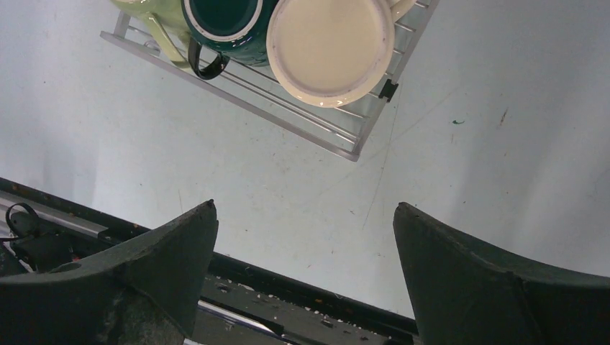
**Coming at the dark teal mug @ column 227, row 23 from the side opposite the cream mug @ column 329, row 35: is that the right or left in the camera image?**
left

**With image x growing to the right, if the target is the cream mug @ column 329, row 35 and the gripper is at the dark teal mug @ column 227, row 23, is the error (target x minus gripper x) positive or negative?**
positive

